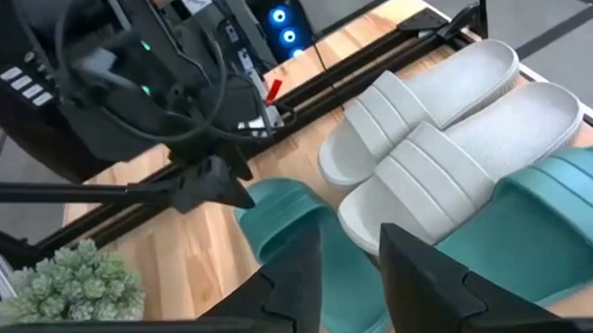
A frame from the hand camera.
Can you tell how far the point at 234,226 is from the camera? Answer in a sentence. -> Looking through the camera, the point at 234,226 is about 0.536 metres away.
The point at 34,285 is how far from the camera? Answer in a sentence. -> Looking through the camera, the point at 34,285 is about 0.411 metres away.
Give the depth of the point at 211,15 relative to the camera. Answer in a sentence. -> As far as I can tell, the point at 211,15 is 2.303 metres from the camera.
Which one is more in the foreground, the point at 219,232 or the point at 544,58? Answer in a sentence. -> Between the point at 219,232 and the point at 544,58, the one closer to the camera is the point at 219,232.
Looking at this photo, what's the depth of the point at 239,211? Answer in a sentence. -> The camera's distance to the point at 239,211 comes out to 0.496 metres.
Depth reading at the point at 156,307? Answer in a sentence. -> The point at 156,307 is at a depth of 0.507 metres.
Calculate the distance from the point at 34,285 to the point at 239,211. Answer in a sentence. -> The real-world distance between the point at 34,285 and the point at 239,211 is approximately 0.228 metres.
From the point at 234,226, how far is the point at 156,307? Answer in a sentence. -> Between the point at 234,226 and the point at 156,307, the distance is 0.145 metres.
